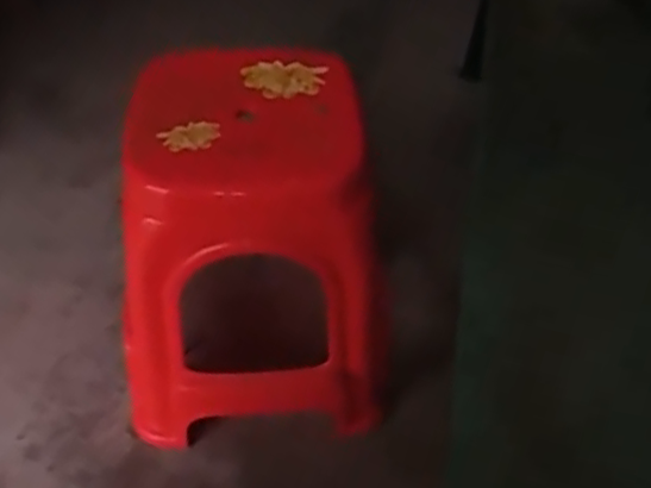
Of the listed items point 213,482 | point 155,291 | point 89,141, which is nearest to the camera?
point 155,291

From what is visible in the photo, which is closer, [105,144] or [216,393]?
[216,393]

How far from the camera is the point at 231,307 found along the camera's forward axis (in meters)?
1.364

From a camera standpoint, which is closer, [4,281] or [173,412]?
[173,412]

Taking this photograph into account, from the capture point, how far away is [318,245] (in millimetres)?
866

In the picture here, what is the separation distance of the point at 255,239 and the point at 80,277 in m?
0.586

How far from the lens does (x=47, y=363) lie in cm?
123.5

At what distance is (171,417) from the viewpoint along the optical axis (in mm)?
1073

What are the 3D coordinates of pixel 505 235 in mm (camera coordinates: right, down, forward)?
(305, -15, 1278)

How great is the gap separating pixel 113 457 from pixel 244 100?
0.557m

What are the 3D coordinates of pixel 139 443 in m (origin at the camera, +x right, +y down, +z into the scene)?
(-0.271, 0.291, 1.110)

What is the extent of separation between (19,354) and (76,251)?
0.205 m

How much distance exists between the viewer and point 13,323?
1.312 m

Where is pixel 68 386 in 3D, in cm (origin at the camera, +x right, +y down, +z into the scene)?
(-40.1, 22.2, 119.0)

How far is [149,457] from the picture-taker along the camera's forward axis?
43.14 inches

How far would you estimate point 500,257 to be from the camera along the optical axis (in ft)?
4.326

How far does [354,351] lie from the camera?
102.5 cm

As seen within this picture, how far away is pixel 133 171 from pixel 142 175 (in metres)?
0.013

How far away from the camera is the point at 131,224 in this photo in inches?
35.70

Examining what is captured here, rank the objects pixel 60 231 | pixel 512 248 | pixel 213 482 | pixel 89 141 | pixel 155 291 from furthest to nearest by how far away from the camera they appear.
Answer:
pixel 89 141
pixel 60 231
pixel 512 248
pixel 213 482
pixel 155 291

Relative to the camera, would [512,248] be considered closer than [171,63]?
No

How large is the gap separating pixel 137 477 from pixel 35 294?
16.75 inches

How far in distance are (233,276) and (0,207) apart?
512mm
